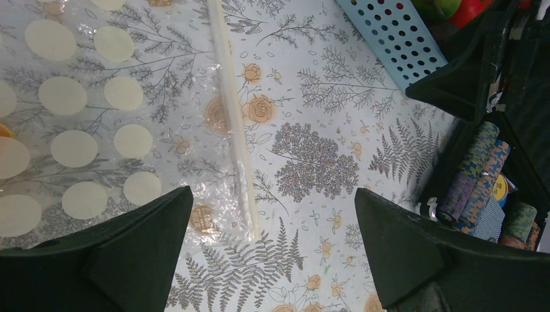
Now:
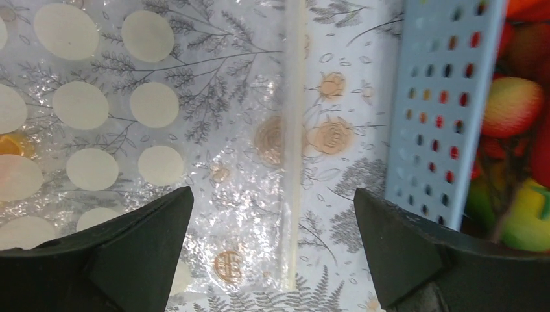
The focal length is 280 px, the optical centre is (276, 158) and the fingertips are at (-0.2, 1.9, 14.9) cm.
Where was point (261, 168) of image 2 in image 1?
[213, 138]
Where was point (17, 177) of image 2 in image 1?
[7, 158]
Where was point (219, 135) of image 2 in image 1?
[177, 115]
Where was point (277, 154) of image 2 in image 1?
[223, 125]
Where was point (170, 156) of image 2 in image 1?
[141, 132]
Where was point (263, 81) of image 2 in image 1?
[203, 72]
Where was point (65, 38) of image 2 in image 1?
[50, 43]
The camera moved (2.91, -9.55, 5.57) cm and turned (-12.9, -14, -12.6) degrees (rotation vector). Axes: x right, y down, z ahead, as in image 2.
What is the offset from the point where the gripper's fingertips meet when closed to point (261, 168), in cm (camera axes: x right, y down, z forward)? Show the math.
Same point in image 1: (213, 138)
Lens distortion: small
Corrected for the turn = (213, 138) rotated by (12.9, 14, 12.6) degrees = (294, 68)
Disparity in y = 68 - 168 = -100 px
Pixels from centre = 68 - 158 = -90 px
Depth = (focal length × move down - pixels from centre × move ahead) / disparity = (280 × (-9.55) - (-90) × 5.57) / (-100) = (-2674 - (-501.3)) / (-100) = -2172.7 / (-100) = 21.7 cm
Right of the camera = (x - centre x) × depth / focal length = (261 - 276) × 21.7 / 280 = -1.2 cm
Down from the camera = (y - centre y) × depth / focal length = (168 - 158) × 21.7 / 280 = 0.8 cm
Offset = (right, down, depth) - fingertips = (-1.2, 0.8, 21.7) - (-0.2, 1.9, 14.9) = (-1.0, -1.1, 6.8) cm
Between the fingers? no
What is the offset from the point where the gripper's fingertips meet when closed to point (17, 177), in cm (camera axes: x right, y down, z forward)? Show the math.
Same point in image 1: (7, 158)
Lens distortion: small
Corrected for the turn = (7, 158) rotated by (12.9, 14, 12.6) degrees = (119, 55)
Disparity in y = 55 - 177 = -122 px
Pixels from centre = 55 - 158 = -103 px
Depth = (focal length × move down - pixels from centre × move ahead) / disparity = (280 × (-9.55) - (-103) × 5.57) / (-122) = (-2674 - (-573.71)) / (-122) = -2100.29 / (-122) = 17.2 cm
Right of the camera ≈ -16.2 cm
Down from the camera ≈ 1.2 cm
Offset = (right, down, depth) - fingertips = (-16.2, 1.2, 17.2) - (-0.2, 1.9, 14.9) = (-16.0, -0.7, 2.3) cm
Between the fingers? no
